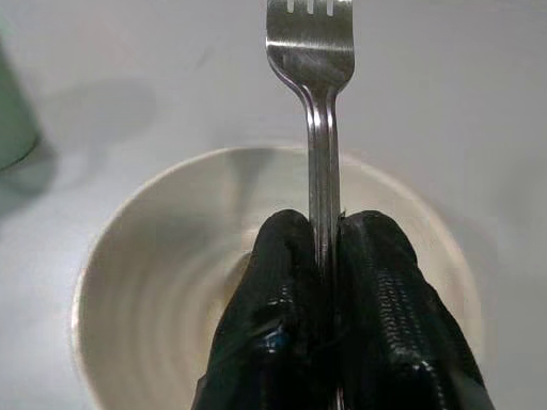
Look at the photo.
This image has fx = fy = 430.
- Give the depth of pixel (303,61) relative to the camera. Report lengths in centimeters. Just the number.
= 11.6
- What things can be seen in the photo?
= A metal fork, black gripper fingers, a pale bowl, a light grey surface and part of a green object.
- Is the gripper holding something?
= Yes, it is.
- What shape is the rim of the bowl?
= Round
